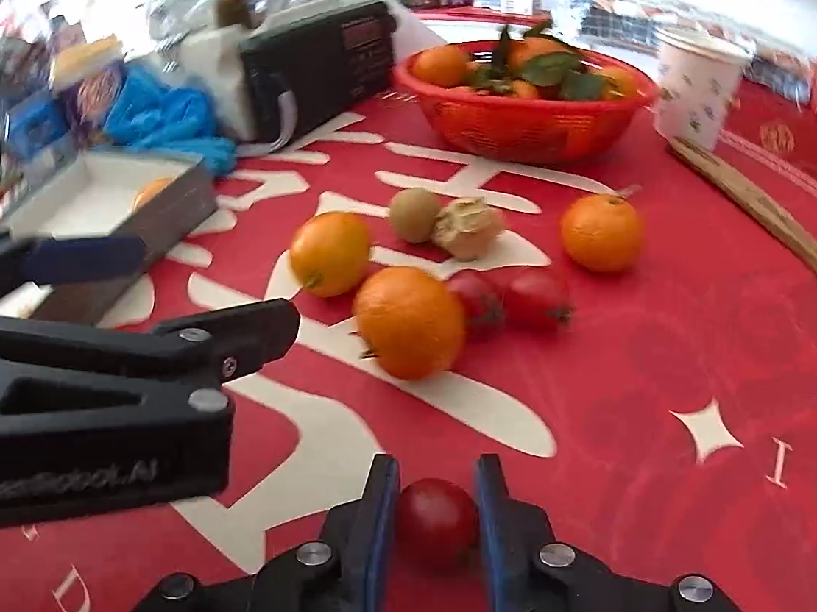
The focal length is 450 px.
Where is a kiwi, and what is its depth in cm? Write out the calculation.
Position in the image: (414, 208)
Endpoints: (404, 239), (421, 188)
Size in pixels = sqrt((421 - 404)^2 + (239 - 188)^2) = 54 px
Real size: about 2.4 cm
Depth = focal length * real size / size in pixels = 450 * 2.4 / 54 = 20.0 cm
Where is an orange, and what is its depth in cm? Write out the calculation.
Position in the image: (410, 321)
Endpoints: (380, 270), (442, 370)
Size in pixels = sqrt((442 - 380)^2 + (370 - 270)^2) = 118 px
Real size: about 3.7 cm
Depth = focal length * real size / size in pixels = 450 * 3.7 / 118 = 14.1 cm
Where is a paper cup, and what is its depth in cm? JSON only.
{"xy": [700, 69], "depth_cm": 22.8}
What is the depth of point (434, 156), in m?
0.27
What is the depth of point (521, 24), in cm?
126.2
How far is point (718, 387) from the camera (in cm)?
14.8
